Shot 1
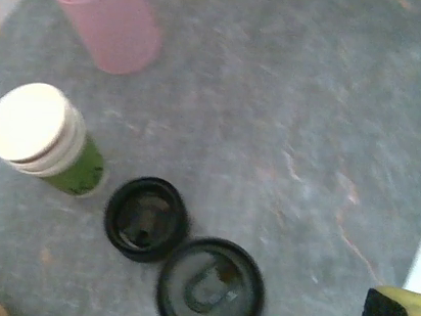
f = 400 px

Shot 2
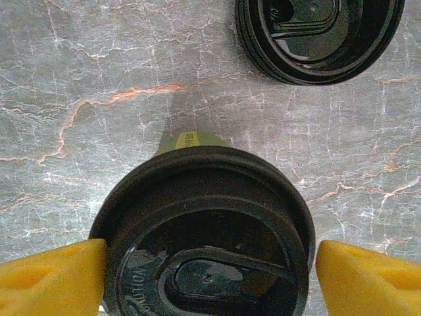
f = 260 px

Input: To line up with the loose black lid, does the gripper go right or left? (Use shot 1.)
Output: left
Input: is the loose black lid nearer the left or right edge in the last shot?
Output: right
